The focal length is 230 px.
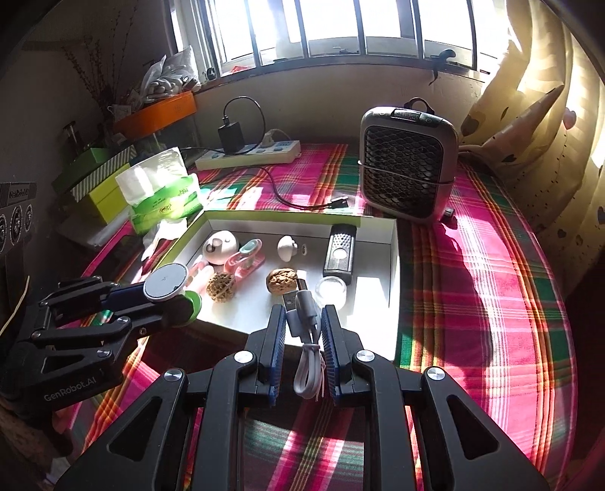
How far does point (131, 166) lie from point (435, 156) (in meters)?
0.666

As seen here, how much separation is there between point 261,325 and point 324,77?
0.556 meters

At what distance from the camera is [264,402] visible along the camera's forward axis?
0.066 m

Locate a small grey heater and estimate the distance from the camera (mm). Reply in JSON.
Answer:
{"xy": [407, 166], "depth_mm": 223}

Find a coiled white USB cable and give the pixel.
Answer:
(307, 340)

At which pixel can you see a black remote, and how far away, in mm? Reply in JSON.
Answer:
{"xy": [339, 254], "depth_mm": 217}

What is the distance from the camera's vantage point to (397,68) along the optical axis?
0.369 meters

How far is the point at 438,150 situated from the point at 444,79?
38.1cm

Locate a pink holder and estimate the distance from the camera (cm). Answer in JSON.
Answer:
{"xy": [246, 257], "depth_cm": 23.8}

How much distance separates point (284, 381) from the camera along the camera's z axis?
0.534 feet

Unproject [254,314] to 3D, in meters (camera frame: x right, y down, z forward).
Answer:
(-0.043, 0.057, 0.209)

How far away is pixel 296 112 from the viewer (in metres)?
0.528

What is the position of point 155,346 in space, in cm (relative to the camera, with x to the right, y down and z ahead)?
(-15.0, 9.7, 19.4)

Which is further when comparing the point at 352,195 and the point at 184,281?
the point at 352,195

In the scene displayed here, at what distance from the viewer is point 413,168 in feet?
0.718

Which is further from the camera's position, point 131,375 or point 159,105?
point 159,105

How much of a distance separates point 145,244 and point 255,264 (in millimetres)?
213

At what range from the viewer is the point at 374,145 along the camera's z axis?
233 millimetres

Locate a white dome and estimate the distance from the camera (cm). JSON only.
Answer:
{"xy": [219, 246], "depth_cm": 25.7}

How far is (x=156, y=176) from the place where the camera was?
12.97 inches

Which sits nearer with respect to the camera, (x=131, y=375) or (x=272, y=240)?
(x=131, y=375)

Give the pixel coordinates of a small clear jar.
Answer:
[332,290]

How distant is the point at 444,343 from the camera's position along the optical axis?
0.159 m
